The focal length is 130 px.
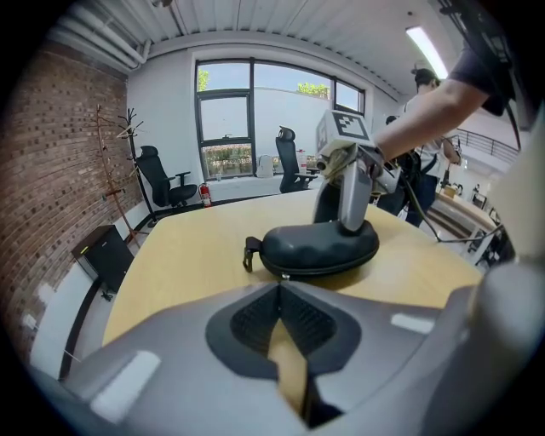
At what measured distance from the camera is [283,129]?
1307mm

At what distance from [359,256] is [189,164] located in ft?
7.61

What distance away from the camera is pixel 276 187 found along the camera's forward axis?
7.595 ft

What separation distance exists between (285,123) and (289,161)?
3.842 ft

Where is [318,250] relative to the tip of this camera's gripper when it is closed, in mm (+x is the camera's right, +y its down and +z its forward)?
(39, -16, 26)

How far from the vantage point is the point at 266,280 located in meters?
0.15

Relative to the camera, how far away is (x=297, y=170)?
160.6cm

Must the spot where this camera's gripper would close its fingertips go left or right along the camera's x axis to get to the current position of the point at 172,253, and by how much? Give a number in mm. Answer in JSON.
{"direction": "left", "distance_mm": 188}

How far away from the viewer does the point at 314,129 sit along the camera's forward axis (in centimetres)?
216.2

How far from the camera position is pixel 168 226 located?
0.26 metres

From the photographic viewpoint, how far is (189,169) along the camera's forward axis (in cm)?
173.6

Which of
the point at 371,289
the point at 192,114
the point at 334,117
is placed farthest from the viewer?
the point at 192,114

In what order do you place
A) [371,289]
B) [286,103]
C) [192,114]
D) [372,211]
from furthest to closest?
[286,103] > [192,114] > [372,211] > [371,289]

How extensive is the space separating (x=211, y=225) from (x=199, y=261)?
107 millimetres

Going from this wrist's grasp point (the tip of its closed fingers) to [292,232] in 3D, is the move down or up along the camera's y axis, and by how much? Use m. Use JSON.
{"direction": "up", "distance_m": 0.036}

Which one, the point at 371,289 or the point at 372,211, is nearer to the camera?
the point at 371,289

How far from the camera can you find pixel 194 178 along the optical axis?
1823mm

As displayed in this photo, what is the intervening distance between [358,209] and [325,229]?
4.9 cm

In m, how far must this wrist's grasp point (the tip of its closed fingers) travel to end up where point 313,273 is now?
0.04

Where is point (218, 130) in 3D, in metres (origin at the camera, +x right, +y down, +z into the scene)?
(-0.959, -1.444, 1.790)

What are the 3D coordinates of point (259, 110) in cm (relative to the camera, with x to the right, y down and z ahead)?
(-28.4, -180.6, 178.0)

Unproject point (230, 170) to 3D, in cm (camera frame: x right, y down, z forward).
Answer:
(-83.4, -85.3, 218.8)

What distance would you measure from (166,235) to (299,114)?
2684mm

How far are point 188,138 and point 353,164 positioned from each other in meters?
2.27

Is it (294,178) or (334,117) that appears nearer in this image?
(334,117)

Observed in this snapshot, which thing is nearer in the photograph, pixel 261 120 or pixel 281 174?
pixel 261 120

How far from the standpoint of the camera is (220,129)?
178.4 cm
